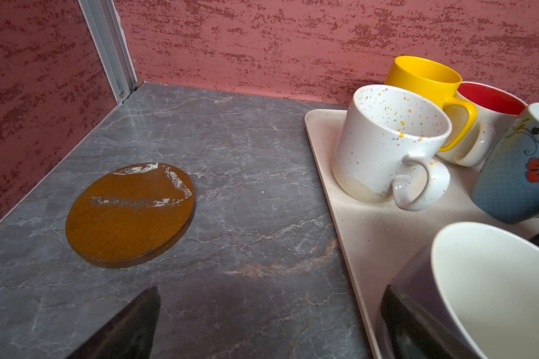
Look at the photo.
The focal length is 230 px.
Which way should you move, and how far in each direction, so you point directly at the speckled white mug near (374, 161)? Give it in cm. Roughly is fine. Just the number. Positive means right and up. 10, 0
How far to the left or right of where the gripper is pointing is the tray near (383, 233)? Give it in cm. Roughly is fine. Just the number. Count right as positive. 12
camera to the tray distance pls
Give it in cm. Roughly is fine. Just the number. 23
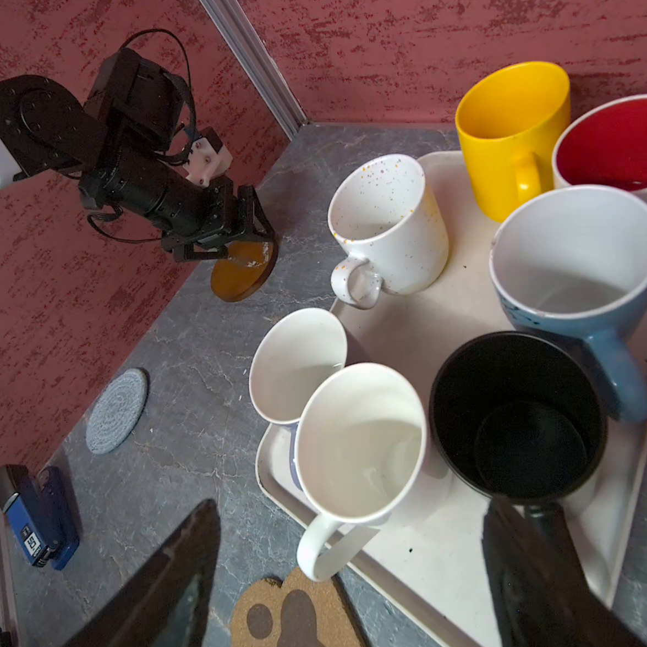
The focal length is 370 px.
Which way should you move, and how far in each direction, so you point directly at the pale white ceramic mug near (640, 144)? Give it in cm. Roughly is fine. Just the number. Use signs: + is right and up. 22, 7
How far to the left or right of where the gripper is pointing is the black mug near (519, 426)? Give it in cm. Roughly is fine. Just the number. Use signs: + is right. 12
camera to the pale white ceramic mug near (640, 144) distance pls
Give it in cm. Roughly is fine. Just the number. 27
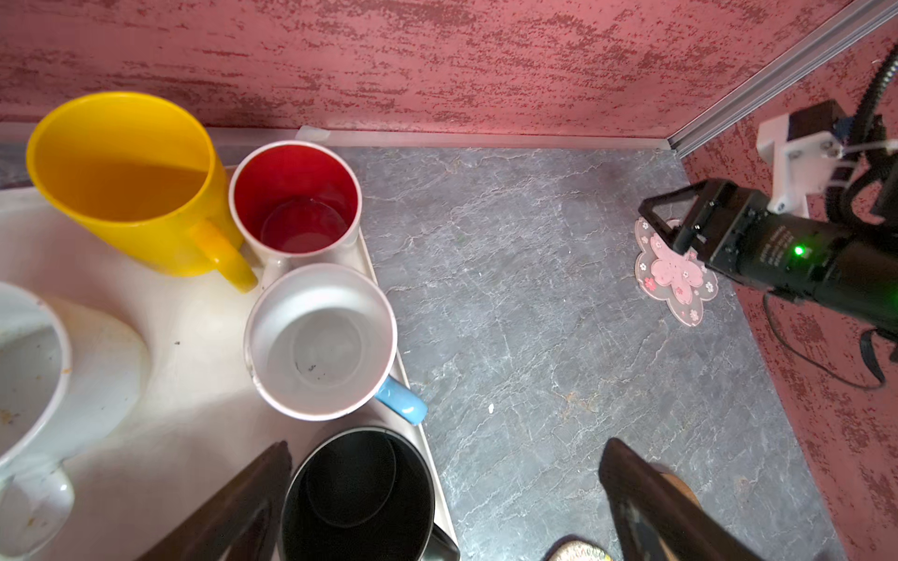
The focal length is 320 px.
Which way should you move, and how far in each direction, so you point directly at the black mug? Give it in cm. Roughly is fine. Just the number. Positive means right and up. -6, -17
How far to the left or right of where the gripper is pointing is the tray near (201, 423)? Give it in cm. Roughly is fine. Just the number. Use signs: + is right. -18
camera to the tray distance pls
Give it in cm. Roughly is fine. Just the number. 23
